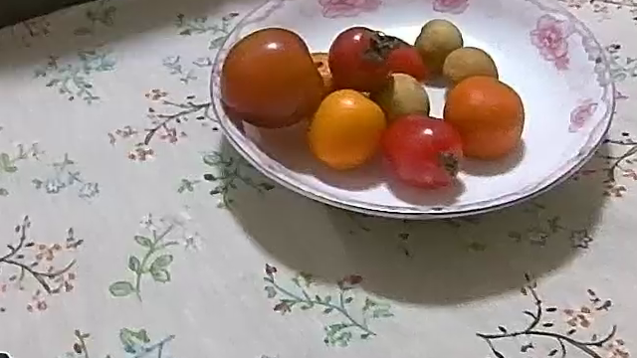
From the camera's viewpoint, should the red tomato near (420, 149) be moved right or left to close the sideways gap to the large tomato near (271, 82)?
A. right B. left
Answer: B
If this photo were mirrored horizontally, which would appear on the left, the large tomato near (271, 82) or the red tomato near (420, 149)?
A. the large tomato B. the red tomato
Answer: B
